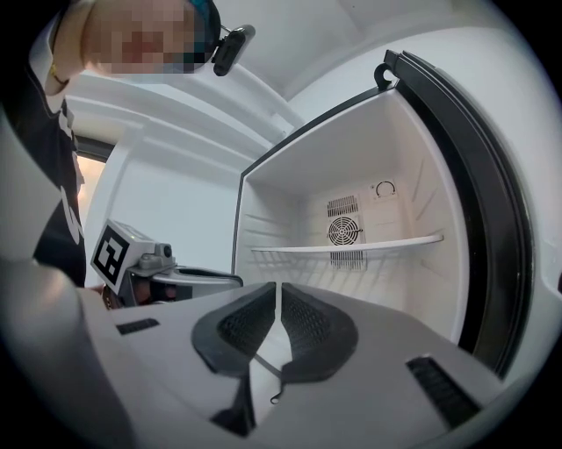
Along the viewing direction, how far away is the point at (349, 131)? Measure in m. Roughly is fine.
0.19 m from the camera.

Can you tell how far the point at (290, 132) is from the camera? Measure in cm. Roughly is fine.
I'd estimate 87 cm.

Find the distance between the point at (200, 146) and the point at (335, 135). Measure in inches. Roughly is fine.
About 38 in, straight-line.

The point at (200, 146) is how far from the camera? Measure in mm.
Depth: 787 mm.

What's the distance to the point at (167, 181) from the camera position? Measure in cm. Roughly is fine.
62 cm, roughly.

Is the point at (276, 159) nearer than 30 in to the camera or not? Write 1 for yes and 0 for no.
1

